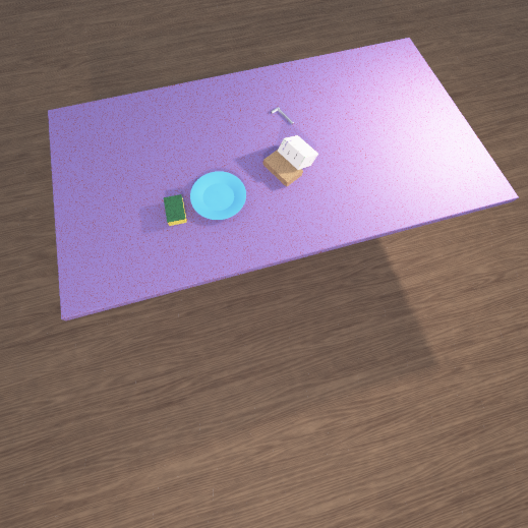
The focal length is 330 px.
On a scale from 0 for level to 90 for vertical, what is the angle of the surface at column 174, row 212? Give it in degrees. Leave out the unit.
0
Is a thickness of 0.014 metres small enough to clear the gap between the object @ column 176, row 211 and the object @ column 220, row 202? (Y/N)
Y
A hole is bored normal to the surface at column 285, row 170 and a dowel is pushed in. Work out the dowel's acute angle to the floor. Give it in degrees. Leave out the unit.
89
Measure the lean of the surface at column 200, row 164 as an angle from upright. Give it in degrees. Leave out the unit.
90
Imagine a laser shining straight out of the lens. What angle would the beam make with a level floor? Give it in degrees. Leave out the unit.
71
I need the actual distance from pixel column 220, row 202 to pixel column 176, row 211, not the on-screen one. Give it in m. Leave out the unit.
0.139
